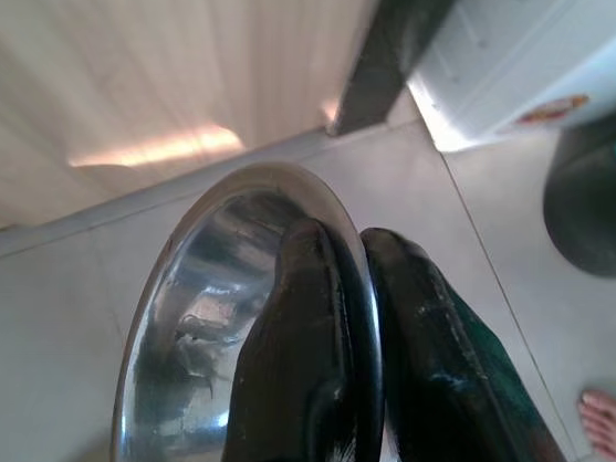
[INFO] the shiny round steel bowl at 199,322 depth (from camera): 169 mm
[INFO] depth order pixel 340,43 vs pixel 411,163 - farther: Pixel 411,163
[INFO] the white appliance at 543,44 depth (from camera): 464 mm
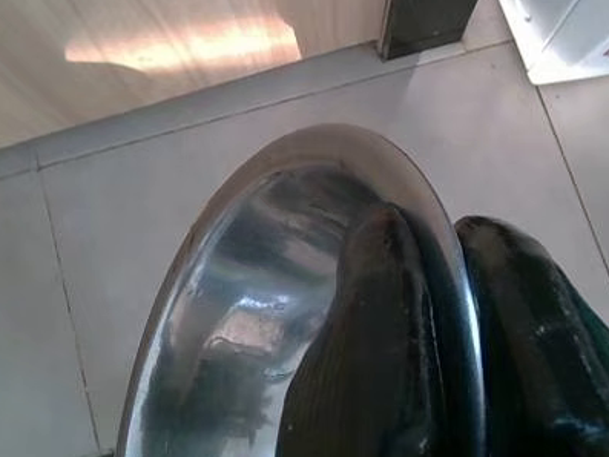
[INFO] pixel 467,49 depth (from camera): 749 mm
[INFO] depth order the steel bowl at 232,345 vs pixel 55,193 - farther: Pixel 55,193
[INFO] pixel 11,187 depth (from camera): 715 mm
